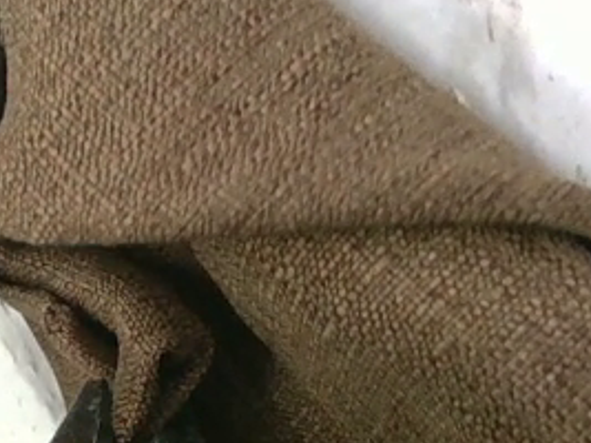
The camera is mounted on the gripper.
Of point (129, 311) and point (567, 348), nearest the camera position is point (567, 348).
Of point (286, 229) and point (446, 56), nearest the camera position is point (286, 229).
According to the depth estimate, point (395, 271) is 9.6 centimeters from the camera.
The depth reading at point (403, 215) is 9.2 centimeters.
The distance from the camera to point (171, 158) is 9.5 centimeters.
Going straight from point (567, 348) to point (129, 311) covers 5.4 centimeters.
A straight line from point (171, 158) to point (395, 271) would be 2.7 centimeters long.
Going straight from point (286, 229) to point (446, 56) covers 4.1 centimeters.
